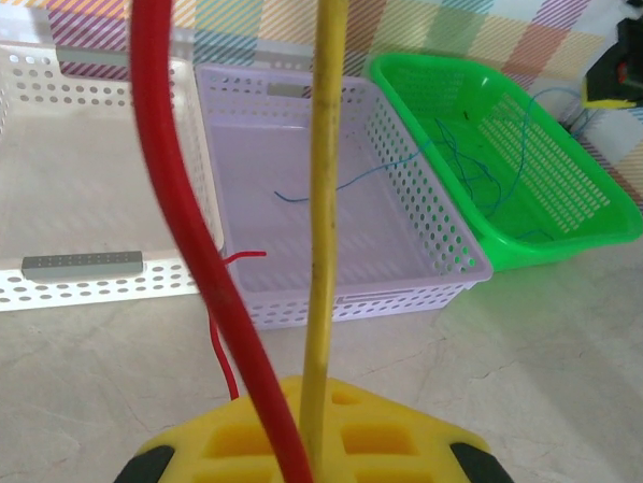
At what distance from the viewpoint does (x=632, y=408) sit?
0.46 m

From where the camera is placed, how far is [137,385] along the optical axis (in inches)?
13.21

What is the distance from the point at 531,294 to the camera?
1.743 ft

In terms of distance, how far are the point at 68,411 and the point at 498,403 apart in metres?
0.38

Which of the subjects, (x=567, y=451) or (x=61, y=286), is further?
(x=567, y=451)

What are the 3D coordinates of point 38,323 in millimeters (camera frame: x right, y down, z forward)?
(-237, 69, 343)

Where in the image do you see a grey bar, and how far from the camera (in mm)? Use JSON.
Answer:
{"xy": [82, 264], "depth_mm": 299}

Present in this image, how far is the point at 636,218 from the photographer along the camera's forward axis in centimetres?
52.4

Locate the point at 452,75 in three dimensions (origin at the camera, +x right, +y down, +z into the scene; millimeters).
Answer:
(208, -265, 677)

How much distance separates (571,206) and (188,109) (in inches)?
20.73

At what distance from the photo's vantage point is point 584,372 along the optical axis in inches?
18.74

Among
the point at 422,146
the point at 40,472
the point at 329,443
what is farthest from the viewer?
the point at 422,146

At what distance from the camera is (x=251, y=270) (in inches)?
17.06

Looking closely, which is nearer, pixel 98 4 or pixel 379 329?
pixel 379 329

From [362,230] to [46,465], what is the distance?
0.37 meters

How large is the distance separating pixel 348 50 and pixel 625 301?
20.69 inches

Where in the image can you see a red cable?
[172,227]

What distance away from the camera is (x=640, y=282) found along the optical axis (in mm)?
608

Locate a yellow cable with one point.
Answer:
(325,195)

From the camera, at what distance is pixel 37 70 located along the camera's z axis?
1.475 ft
